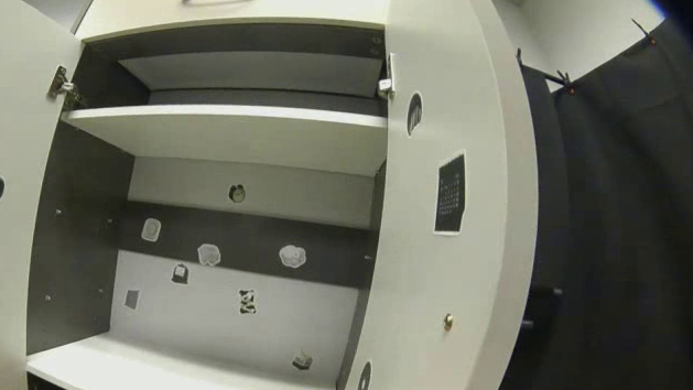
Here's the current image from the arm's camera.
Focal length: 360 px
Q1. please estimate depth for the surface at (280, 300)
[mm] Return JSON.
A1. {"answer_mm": 592}

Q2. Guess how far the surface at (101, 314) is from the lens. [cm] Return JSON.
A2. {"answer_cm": 51.5}

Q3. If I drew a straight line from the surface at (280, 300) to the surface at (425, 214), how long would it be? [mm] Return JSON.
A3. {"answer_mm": 454}

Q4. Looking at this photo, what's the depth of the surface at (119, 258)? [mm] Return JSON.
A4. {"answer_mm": 571}

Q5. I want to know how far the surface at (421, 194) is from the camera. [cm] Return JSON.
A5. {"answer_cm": 23.7}

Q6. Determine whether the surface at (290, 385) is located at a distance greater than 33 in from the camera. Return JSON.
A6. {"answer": false}

